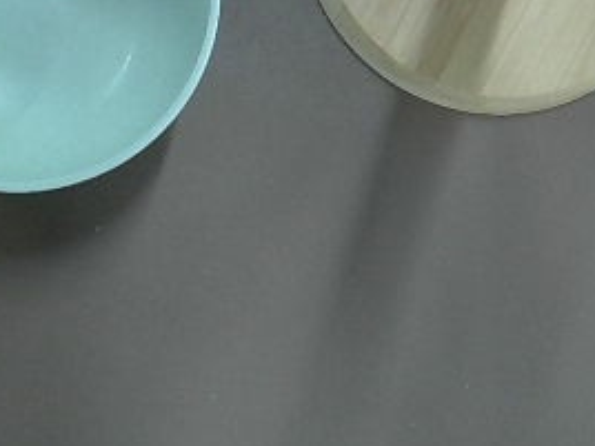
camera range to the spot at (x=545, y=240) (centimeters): 40.9
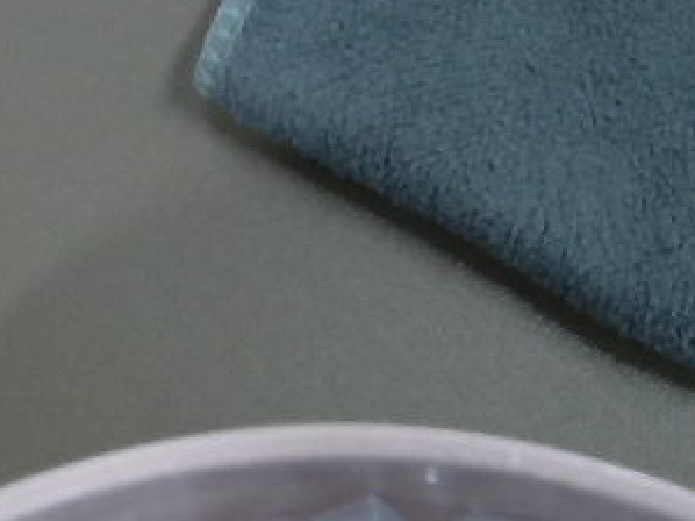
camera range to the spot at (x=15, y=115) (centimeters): 21.5
